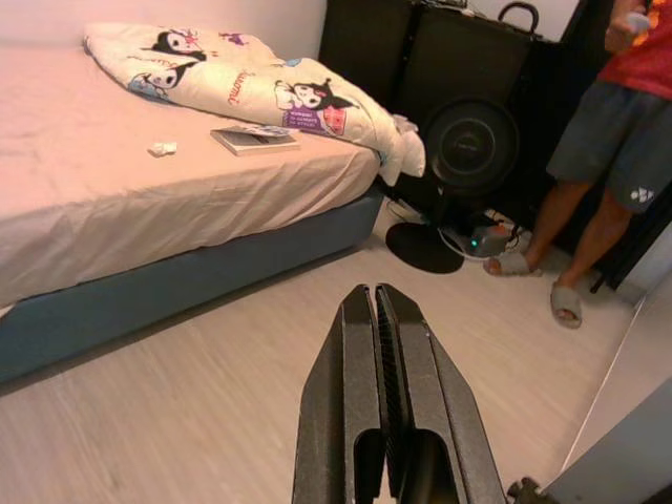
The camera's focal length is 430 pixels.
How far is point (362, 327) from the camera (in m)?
0.088
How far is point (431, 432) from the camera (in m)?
0.069
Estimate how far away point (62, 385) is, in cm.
93.1
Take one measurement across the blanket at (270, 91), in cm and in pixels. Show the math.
Real size ≈ 111.1 cm
Edge pixels: (88, 26), (422, 146)
Apparent size = √((422 - 88)² + (146 - 26)²) = 355 px
